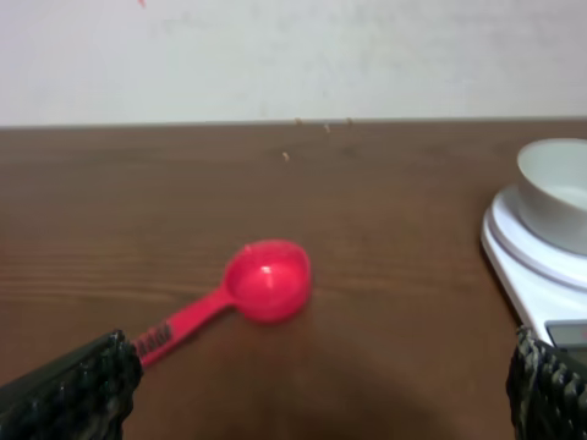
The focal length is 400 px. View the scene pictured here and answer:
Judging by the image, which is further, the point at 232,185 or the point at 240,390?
the point at 232,185

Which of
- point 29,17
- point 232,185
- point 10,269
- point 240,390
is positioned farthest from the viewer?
point 29,17

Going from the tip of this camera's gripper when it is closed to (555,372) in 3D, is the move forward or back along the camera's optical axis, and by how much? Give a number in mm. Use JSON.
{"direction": "back", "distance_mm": 19}

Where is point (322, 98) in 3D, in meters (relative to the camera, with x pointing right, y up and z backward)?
(0.043, 0.175, -0.569)

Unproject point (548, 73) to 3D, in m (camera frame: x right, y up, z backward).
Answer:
(0.364, 0.209, -0.534)

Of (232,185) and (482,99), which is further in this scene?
(482,99)

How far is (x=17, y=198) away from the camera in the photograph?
0.456 m

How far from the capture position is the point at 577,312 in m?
0.255

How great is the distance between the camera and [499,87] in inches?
21.60

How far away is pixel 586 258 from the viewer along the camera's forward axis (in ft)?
0.893

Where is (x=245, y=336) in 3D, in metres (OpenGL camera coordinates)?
(-0.034, -0.083, -0.286)

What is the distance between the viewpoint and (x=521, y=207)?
0.305 metres

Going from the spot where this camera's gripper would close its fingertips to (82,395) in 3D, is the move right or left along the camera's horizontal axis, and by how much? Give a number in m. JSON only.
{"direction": "left", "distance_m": 0.049}

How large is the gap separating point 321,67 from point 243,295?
1.200 feet

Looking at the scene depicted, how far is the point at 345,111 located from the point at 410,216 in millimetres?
248

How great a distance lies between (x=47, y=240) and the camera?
1.285 feet

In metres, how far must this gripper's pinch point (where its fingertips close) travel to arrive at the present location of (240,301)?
0.196

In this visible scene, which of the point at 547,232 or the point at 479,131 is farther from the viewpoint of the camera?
the point at 479,131

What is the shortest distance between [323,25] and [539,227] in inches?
14.77

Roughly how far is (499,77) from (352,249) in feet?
1.247

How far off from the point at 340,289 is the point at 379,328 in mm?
47

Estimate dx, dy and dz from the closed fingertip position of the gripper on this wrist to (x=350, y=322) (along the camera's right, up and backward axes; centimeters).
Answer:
(3.6, -4.2, -19.6)

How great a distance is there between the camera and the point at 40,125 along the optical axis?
614 millimetres

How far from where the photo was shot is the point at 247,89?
567 mm

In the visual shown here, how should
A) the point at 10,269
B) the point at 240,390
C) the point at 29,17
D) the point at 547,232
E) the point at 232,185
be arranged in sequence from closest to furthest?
the point at 240,390
the point at 547,232
the point at 10,269
the point at 232,185
the point at 29,17

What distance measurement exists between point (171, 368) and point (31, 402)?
0.706 ft

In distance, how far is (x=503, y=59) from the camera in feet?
1.727
